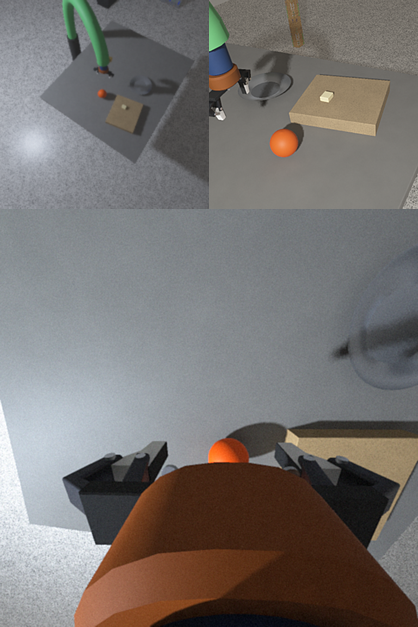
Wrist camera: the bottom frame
depth from camera for the ball @ (228, 452)
1: 9 cm
2: 26 cm
3: 13 cm
4: 19 cm
4
What's the z-distance of point (131, 321) from the camera?
1: 34 cm
2: 10 cm
3: 18 cm
4: 63 cm
3
Looking at this photo, what's the depth of point (414, 332)?
1: 18 cm
2: 9 cm
1
Give the depth of point (184, 286) relative to the camera.
1: 9 cm
2: 17 cm
2
